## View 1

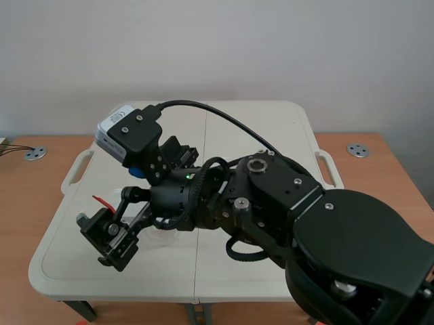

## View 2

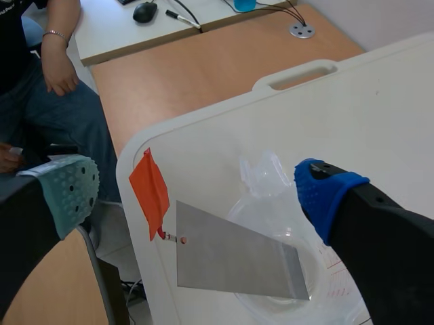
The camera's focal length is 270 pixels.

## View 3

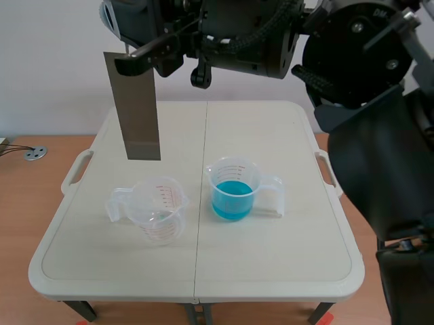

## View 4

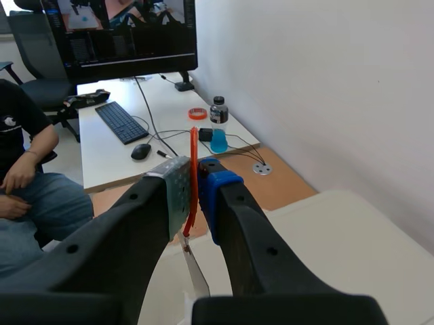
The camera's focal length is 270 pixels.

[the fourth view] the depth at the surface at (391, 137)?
62.3 cm.
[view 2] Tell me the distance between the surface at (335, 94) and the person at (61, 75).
74.8 cm.
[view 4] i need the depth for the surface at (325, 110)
78.5 cm.
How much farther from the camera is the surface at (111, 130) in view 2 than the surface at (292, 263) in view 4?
54.9 cm.
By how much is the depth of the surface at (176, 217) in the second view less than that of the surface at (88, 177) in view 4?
79.2 cm.
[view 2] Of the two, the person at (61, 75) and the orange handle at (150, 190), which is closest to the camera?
The orange handle.
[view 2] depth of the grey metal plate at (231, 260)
15.7 cm.
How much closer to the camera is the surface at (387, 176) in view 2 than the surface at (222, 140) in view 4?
76.5 cm.
